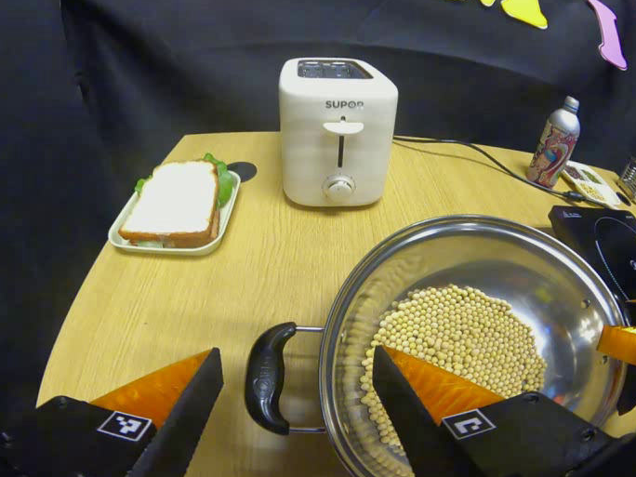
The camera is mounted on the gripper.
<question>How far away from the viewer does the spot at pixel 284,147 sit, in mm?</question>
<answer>around 296 mm</answer>
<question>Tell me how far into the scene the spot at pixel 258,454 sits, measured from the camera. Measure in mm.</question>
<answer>around 151 mm</answer>
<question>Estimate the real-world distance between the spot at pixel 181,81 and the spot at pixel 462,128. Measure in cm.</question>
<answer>around 57 cm</answer>
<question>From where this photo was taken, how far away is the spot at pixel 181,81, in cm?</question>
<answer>around 45 cm</answer>
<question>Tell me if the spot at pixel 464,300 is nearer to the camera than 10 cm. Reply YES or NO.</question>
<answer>NO</answer>
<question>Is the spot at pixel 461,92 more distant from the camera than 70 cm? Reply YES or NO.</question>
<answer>NO</answer>
